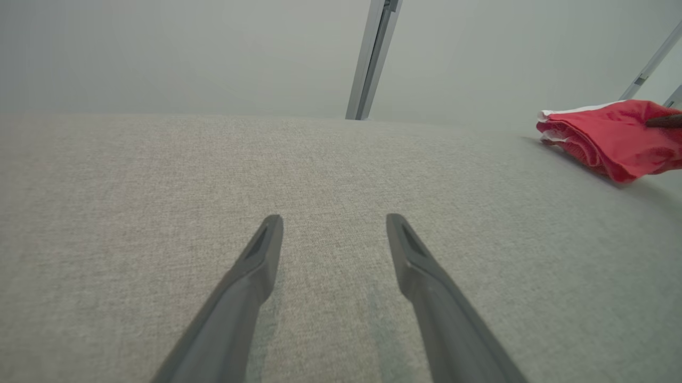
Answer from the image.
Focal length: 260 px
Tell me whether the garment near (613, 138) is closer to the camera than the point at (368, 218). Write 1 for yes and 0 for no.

0

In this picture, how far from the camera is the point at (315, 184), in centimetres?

18.5 cm

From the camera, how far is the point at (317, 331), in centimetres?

10.8 cm

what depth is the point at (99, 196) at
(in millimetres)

141 mm

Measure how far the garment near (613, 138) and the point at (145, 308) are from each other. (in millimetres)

483 mm

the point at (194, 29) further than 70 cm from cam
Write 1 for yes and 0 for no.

0

